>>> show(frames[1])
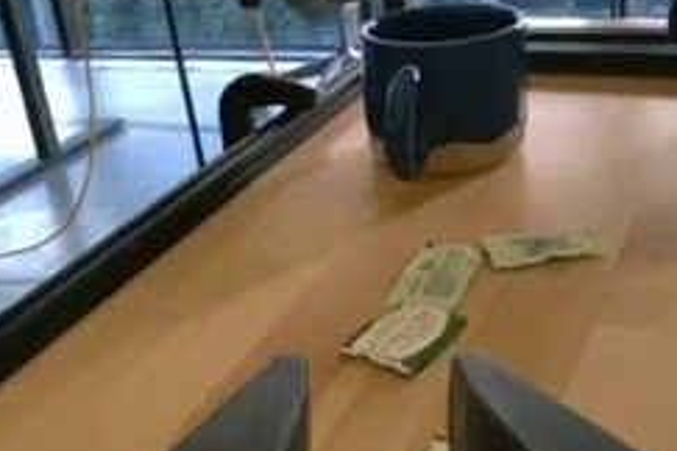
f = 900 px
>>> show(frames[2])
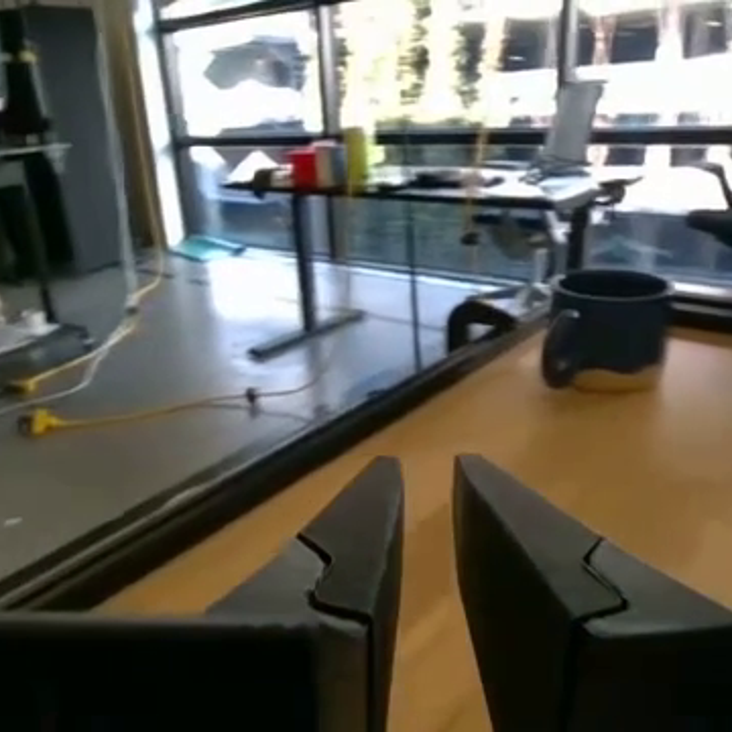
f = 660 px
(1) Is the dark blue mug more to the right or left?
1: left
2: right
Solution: 2
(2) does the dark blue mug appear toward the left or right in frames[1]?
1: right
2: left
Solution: 1
